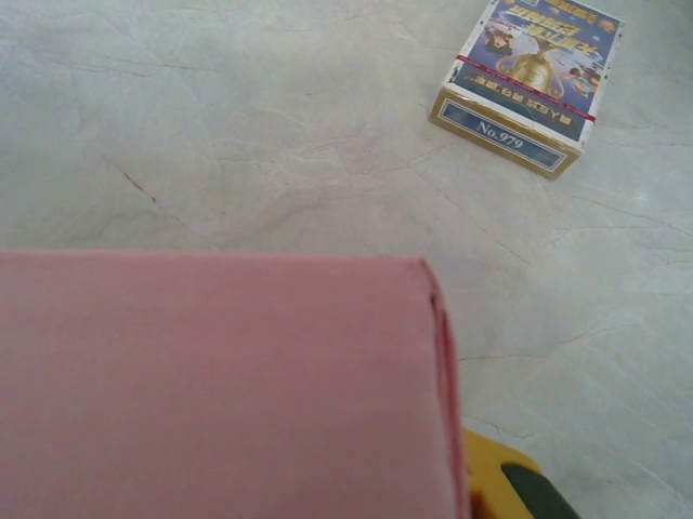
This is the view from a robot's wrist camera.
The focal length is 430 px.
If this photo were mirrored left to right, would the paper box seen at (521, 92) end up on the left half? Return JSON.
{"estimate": "yes"}
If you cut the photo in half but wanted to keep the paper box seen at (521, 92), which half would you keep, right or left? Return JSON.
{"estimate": "right"}
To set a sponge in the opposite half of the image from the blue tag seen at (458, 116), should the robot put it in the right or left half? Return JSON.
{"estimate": "left"}
